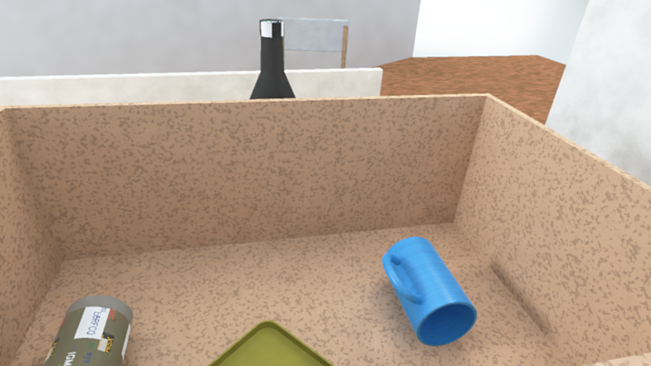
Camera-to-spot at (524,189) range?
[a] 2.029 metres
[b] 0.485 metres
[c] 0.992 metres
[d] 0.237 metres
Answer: b
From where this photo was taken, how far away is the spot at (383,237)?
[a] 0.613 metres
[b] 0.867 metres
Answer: a
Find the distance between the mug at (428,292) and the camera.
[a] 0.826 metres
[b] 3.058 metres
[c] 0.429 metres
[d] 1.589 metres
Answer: c
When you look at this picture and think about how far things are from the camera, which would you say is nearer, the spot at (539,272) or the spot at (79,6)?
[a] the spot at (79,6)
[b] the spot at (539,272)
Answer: b
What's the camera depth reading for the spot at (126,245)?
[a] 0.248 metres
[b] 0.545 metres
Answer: b
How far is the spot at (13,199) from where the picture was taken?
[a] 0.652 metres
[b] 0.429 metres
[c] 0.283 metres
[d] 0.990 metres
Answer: b
